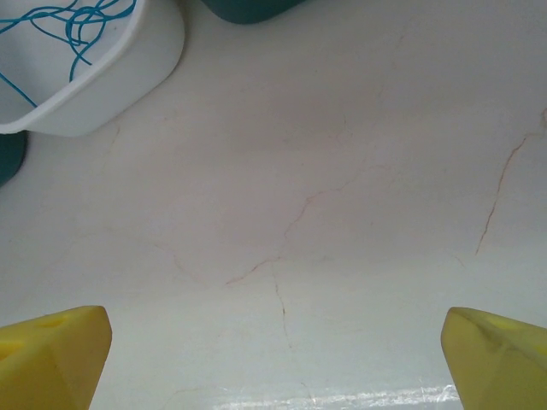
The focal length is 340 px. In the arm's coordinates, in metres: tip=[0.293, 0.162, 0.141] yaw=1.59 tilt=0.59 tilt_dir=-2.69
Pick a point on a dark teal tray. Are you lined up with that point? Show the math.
Dark teal tray: pixel (249, 16)
Going straight down, the gripper lands at: (329, 270)
Gap right in the picture ≈ -0.048 m
Gap up in the picture ≈ 0.165 m
Picture right, in the arm's axes = (cos(yaw), sin(yaw)) = (cos(1.59), sin(1.59)) = (-0.019, 1.000)
Picture up, in the arm's axes = (-sin(yaw), cos(yaw)) = (-1.000, -0.019)
Move = gap right × picture right + gap up × picture up = -0.048 × (-0.019, 1.000) + 0.165 × (-1.000, -0.019) = (-0.164, -0.051) m
Goal = tip + move = (0.293, 0.162) + (-0.164, -0.051) = (0.129, 0.111) m
Length of the move = √((-0.164)² + (-0.051)²) = 0.172 m
Lined up (within 0.02 m)? 0.172 ≥ 0.02, so no
